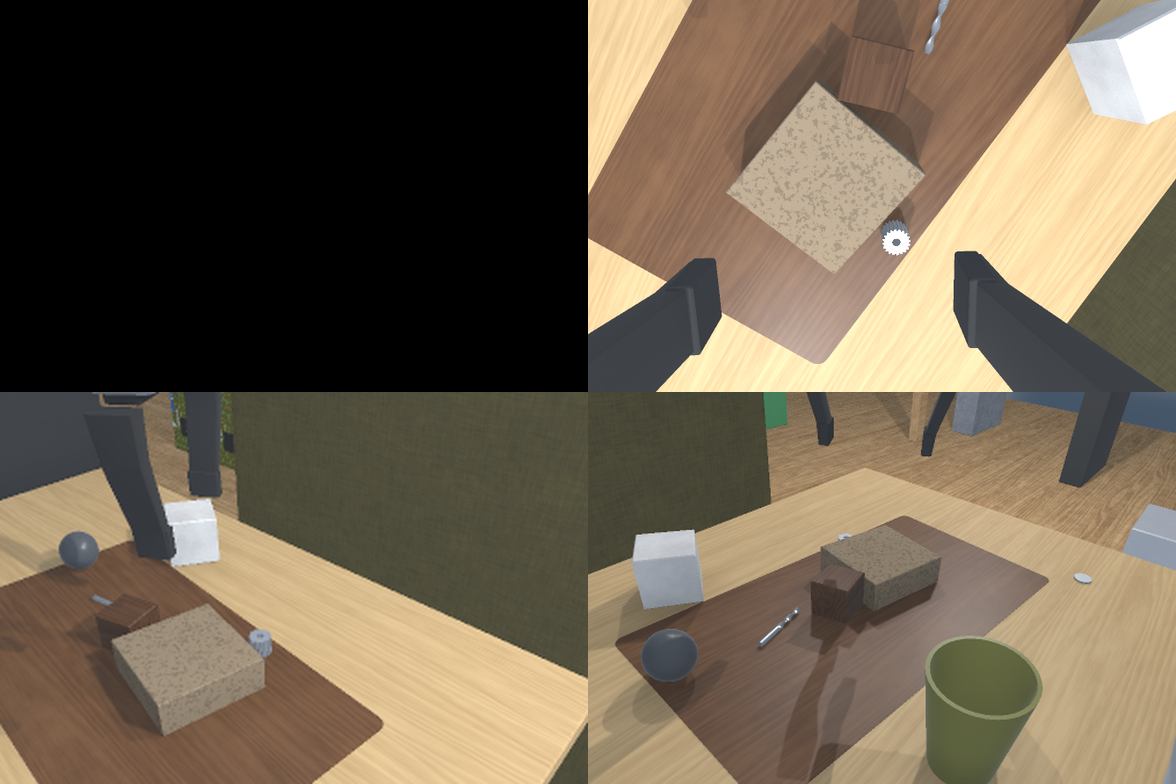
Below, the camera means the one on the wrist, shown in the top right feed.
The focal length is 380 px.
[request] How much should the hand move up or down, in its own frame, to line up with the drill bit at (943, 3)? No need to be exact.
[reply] Up: 0.13 m
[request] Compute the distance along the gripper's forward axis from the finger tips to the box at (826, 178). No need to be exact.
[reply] 0.11 m
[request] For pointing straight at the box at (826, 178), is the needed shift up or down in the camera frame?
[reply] Up
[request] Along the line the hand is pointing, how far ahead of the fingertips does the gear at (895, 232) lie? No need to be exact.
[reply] 0.13 m
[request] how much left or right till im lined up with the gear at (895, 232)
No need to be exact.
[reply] Right: 0.04 m
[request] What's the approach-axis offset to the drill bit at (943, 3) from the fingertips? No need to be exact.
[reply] 0.14 m
